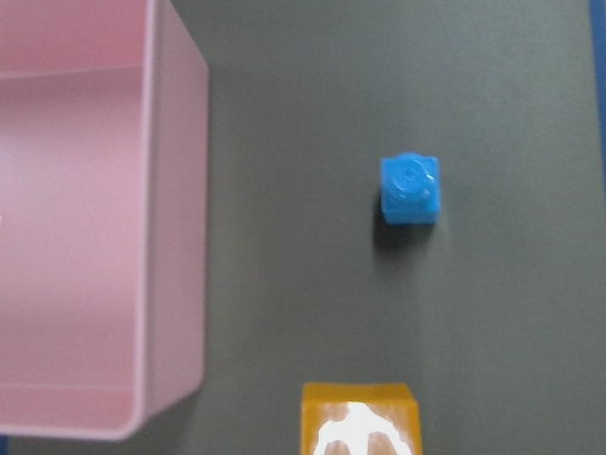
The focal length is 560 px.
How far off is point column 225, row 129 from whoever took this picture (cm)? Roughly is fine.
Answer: 39
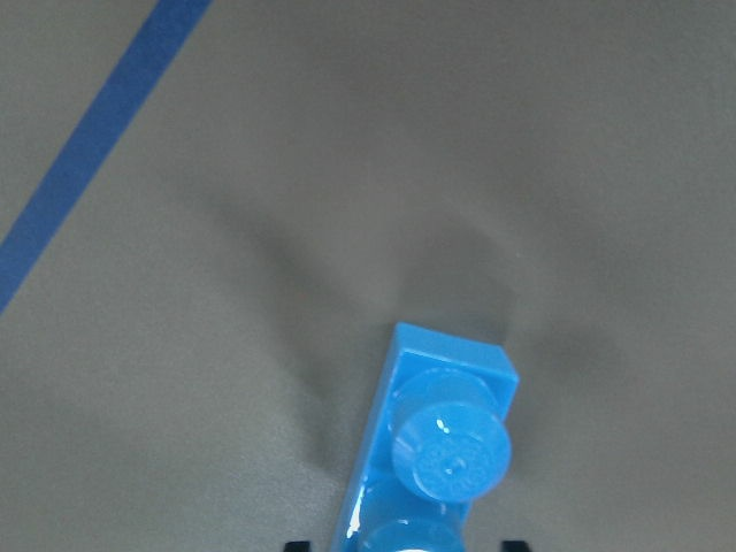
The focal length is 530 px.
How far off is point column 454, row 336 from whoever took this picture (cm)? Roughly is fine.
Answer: 16
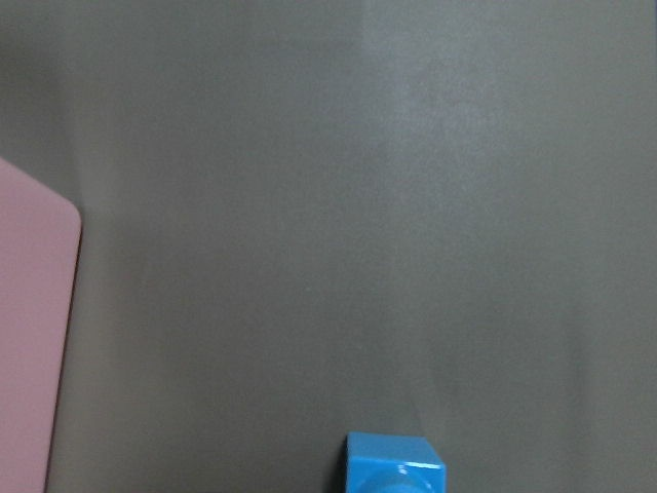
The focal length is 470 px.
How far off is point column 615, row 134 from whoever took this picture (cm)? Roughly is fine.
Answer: 21
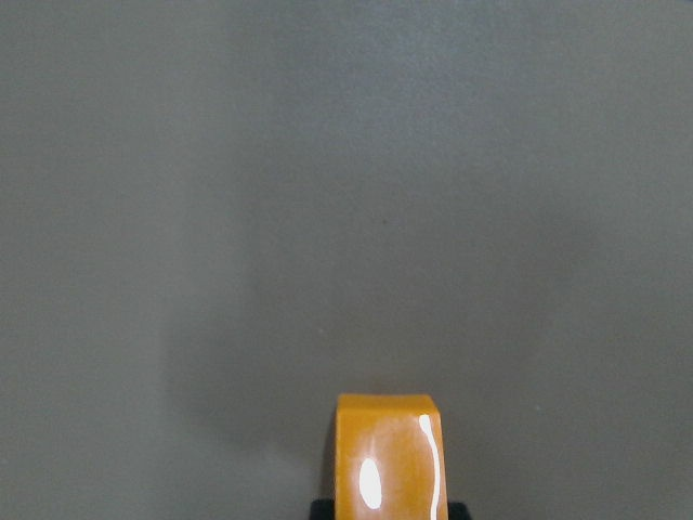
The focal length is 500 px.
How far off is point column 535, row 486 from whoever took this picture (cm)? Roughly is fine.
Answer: 18
